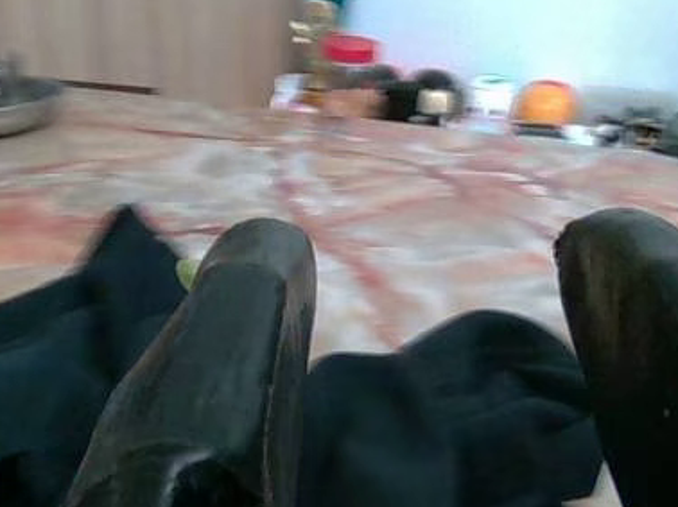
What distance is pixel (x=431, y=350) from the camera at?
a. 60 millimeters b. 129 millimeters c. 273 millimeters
c. 273 millimeters
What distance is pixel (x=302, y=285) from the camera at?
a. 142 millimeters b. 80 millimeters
b. 80 millimeters
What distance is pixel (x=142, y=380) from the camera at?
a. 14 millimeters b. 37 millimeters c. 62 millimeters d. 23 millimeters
c. 62 millimeters
